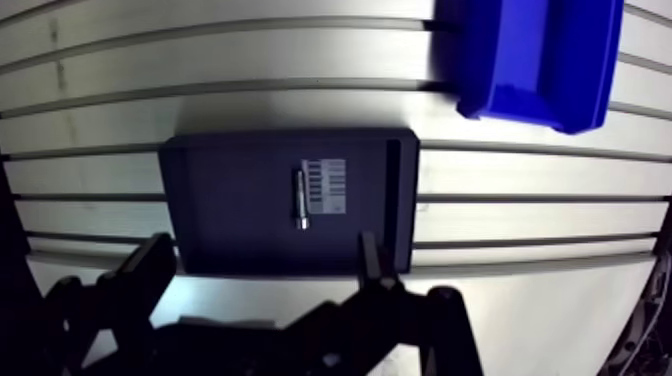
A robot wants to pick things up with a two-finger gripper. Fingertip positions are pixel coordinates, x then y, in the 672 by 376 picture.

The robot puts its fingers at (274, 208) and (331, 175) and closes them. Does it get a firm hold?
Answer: No

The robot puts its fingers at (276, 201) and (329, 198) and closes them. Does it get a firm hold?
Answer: Yes

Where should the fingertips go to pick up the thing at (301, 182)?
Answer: [[284, 198], [320, 196]]

